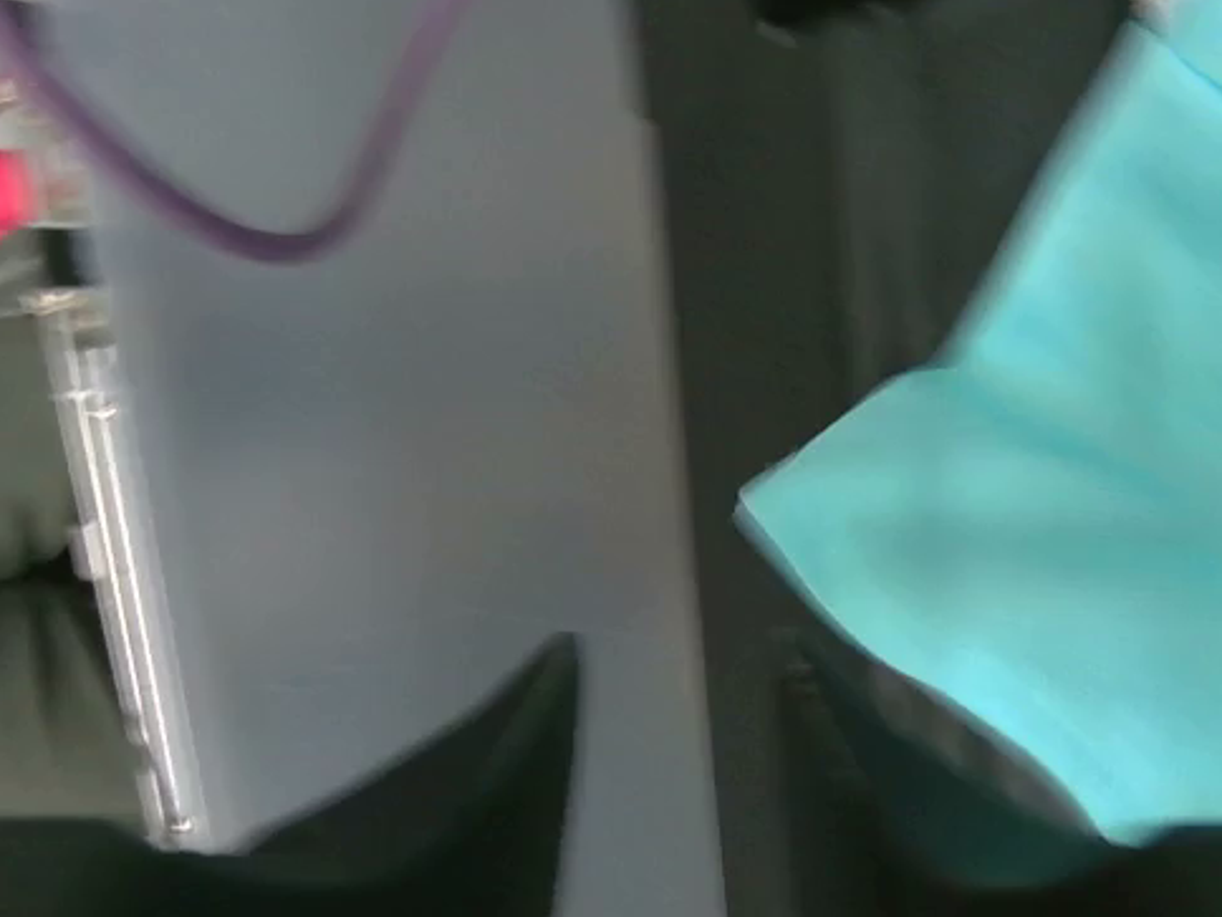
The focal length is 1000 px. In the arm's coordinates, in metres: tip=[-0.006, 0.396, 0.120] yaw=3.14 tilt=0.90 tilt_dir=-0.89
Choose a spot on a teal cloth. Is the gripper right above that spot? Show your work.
Teal cloth: pixel (1170, 524)
Going straight down, the gripper lands at: (962, 531)
Gap right in the picture ~ 0.044 m
Gap up in the picture ~ 0.007 m
Picture right, in the arm's axes = (cos(yaw), sin(yaw)) = (cos(3.14), sin(3.14)) = (-1.000, 0.002)
Picture up, in the arm's axes = (-sin(yaw), cos(yaw)) = (-0.002, -1.000)
Move = gap right * picture right + gap up * picture up = 0.044 * (-1.000, 0.002) + 0.007 * (-0.002, -1.000) = (-0.044, -0.007) m
Goal = tip + move = (-0.006, 0.396) + (-0.044, -0.007) = (-0.050, 0.389) m
Length of the move = sqrt((-0.044)**2 + (-0.007)**2) = 0.045 m
Lined up (within 0.02 m)? 0.045 >= 0.02, so no
